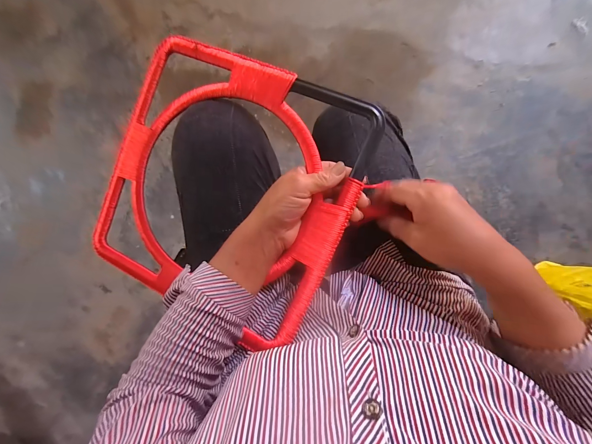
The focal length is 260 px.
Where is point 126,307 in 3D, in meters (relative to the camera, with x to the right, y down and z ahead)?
(-0.564, 0.285, 0.875)

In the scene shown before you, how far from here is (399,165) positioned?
0.38 meters

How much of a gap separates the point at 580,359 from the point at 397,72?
709 mm

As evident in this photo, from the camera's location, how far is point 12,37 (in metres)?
0.93

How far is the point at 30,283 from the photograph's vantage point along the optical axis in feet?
3.04

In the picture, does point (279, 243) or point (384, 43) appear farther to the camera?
point (384, 43)

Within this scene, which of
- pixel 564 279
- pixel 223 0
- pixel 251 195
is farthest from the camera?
pixel 223 0

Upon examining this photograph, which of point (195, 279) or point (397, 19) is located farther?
point (397, 19)

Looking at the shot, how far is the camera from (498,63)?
2.290 ft

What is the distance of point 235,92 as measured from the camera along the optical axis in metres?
0.33

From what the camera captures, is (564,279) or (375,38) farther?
(375,38)

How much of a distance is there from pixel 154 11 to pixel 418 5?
81.7 centimetres

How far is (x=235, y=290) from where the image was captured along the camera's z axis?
290 millimetres

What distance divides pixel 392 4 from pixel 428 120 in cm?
35.6

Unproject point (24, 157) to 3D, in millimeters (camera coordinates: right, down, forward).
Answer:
(-932, -222, 901)

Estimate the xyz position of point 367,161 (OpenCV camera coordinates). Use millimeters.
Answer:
(82, -70, 306)

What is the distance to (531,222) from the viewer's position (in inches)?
26.09

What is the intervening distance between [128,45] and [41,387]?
119.1 cm

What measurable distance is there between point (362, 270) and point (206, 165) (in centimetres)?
24.1

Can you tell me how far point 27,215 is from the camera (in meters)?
0.91

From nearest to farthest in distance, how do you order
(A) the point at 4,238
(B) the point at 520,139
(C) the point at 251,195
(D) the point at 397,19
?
(C) the point at 251,195 → (B) the point at 520,139 → (D) the point at 397,19 → (A) the point at 4,238

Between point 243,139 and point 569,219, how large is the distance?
808mm

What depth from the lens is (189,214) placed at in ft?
1.14
